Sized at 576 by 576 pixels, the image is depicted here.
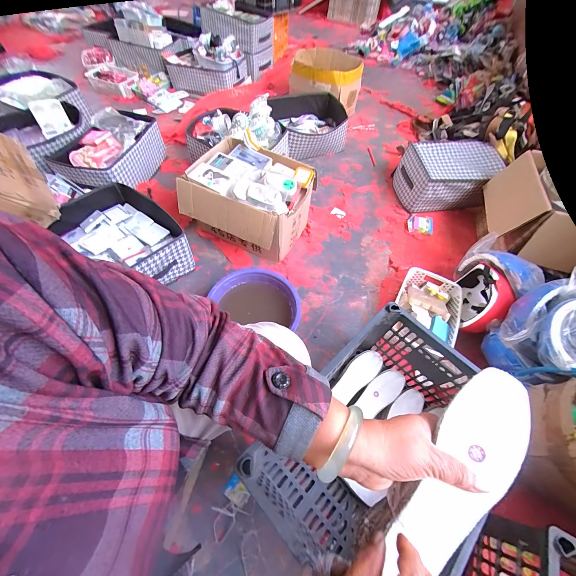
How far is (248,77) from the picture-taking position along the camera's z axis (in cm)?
166.1

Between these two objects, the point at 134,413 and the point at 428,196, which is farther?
the point at 428,196

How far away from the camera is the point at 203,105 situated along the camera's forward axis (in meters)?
1.873

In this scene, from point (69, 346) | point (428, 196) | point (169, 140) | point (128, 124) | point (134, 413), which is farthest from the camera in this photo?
point (169, 140)

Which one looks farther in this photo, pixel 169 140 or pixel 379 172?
pixel 169 140

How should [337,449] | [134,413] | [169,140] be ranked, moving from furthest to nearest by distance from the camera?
[169,140], [337,449], [134,413]

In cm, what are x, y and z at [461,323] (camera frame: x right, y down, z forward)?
(55.9, 11.4, 83.0)

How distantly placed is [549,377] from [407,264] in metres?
0.545

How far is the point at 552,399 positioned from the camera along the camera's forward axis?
589 mm

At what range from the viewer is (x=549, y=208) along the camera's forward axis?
79.3 centimetres

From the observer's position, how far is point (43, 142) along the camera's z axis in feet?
3.918

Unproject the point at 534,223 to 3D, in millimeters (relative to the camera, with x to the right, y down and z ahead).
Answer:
(797, -209, 833)

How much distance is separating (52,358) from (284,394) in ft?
0.592

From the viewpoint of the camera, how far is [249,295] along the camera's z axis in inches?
35.43

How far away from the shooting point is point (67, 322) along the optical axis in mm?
155

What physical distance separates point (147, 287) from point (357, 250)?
3.169 feet

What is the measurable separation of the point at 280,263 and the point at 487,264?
2.327 feet

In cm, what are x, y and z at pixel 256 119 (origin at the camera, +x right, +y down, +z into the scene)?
(-13.9, -74.9, 114.5)

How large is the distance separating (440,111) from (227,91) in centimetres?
147.5

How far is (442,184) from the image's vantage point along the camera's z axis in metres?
1.097

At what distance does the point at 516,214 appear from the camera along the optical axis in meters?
0.910

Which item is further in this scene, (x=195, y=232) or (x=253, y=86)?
(x=253, y=86)

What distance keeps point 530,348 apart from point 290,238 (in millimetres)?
791
